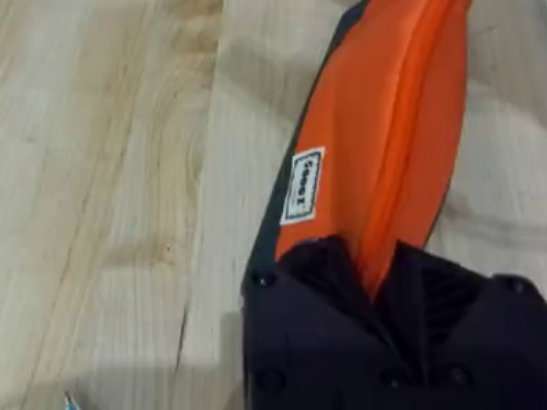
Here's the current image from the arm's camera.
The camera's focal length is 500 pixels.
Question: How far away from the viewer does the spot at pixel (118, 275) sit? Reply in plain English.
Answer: Estimated at 10.1 in.

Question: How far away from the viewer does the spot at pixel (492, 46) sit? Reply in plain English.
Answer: Estimated at 13.7 in.

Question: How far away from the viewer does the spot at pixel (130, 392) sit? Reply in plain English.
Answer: Estimated at 9.1 in.

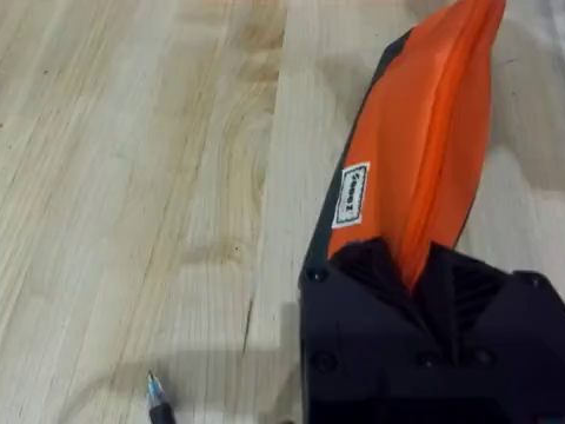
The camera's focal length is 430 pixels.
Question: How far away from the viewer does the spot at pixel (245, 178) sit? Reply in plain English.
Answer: Estimated at 11.5 in.

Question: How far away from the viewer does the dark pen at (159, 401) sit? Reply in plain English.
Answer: Estimated at 8.9 in.

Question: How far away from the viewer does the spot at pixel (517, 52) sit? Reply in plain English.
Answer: Estimated at 13.4 in.

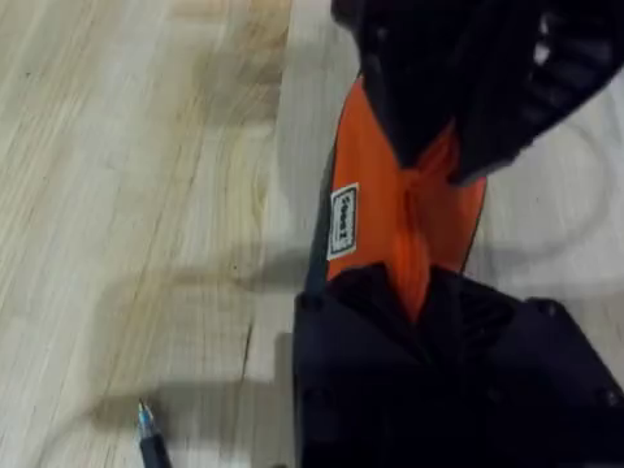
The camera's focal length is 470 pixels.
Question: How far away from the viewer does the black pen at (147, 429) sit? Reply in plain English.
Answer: Estimated at 8.8 in.

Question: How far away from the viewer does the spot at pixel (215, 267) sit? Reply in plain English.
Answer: Estimated at 10.5 in.

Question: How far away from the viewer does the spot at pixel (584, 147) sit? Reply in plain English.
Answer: Estimated at 12.5 in.

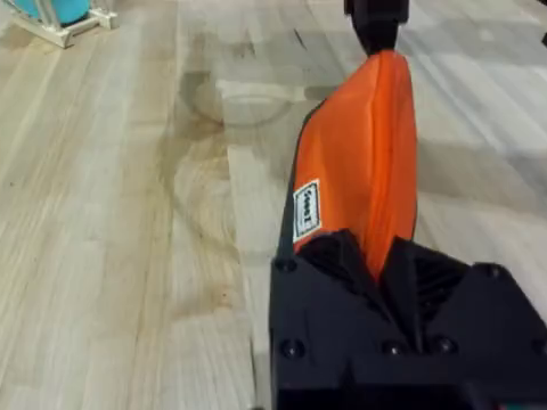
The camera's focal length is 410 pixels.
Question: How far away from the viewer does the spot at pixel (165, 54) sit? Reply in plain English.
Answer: Estimated at 19.2 in.

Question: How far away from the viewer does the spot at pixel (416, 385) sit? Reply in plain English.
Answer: Estimated at 4.0 in.

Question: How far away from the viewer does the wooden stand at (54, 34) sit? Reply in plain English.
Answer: Estimated at 19.5 in.

